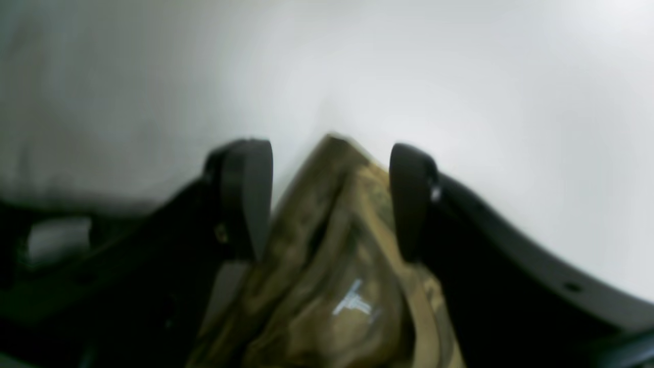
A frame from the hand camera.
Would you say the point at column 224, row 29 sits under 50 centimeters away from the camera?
yep
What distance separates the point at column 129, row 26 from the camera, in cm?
approximately 19.8 centimeters
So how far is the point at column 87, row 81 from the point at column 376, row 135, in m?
approximately 0.217 meters
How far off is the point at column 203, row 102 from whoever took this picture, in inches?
approximately 8.2 inches
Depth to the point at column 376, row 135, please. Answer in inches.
approximately 8.4 inches
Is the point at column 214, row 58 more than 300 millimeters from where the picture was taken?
nope
